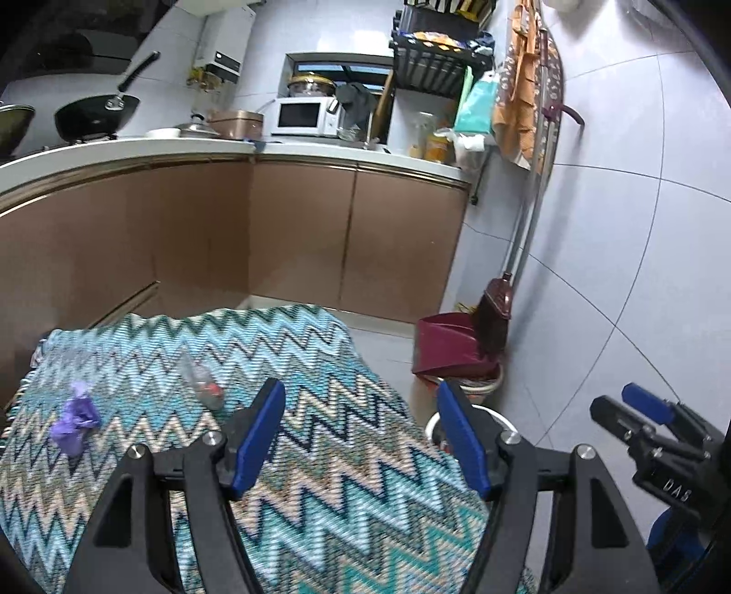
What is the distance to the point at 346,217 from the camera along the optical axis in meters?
1.096

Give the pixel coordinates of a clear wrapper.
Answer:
(202,379)

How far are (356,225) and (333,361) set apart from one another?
2.703 ft

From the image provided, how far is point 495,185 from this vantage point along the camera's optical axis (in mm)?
805

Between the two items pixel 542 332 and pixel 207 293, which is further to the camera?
pixel 207 293

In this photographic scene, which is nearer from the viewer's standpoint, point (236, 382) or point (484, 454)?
point (484, 454)

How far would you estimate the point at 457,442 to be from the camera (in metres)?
0.087

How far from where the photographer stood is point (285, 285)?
4.175 feet

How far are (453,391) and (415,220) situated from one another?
1057mm

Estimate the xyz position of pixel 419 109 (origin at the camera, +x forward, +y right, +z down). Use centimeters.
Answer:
(128.3, 33.0, -112.9)

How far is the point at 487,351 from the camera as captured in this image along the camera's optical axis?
0.692 meters

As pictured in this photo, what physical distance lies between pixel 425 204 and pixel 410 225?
0.344 ft

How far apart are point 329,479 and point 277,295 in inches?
45.15

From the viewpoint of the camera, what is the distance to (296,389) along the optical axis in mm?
344

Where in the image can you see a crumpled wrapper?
(76, 419)

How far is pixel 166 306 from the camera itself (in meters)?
0.690

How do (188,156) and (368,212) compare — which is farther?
(368,212)

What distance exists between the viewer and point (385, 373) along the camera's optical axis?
110.7 cm

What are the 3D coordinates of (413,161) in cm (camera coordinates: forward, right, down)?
(95.4, 19.8, -55.9)
